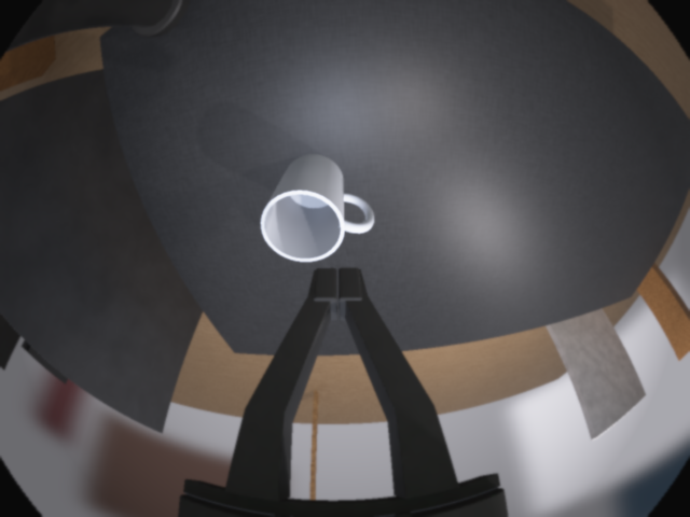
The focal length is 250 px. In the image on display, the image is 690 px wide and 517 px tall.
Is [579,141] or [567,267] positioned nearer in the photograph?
[579,141]

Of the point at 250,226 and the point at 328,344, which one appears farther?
the point at 328,344

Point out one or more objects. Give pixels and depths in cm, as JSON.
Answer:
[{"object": "mug", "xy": [308, 215], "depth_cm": 32.2}]

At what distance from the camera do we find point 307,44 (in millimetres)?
202

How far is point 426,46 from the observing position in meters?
0.200

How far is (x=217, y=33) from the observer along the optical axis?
0.178m

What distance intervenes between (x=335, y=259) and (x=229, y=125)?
0.261 metres

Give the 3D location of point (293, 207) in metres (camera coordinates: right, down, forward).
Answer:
(-0.068, -0.068, 0.320)

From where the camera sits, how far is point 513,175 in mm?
301

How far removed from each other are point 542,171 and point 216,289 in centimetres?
63.6

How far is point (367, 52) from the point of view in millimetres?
209

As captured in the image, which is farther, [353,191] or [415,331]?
[415,331]

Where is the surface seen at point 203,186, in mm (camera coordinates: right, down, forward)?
(-209, -106, 313)

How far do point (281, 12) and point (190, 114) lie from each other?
0.174m

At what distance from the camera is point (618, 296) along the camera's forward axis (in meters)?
0.555

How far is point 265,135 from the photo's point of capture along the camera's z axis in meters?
0.273

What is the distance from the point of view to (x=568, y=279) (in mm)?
461

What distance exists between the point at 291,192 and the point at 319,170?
2.41 inches
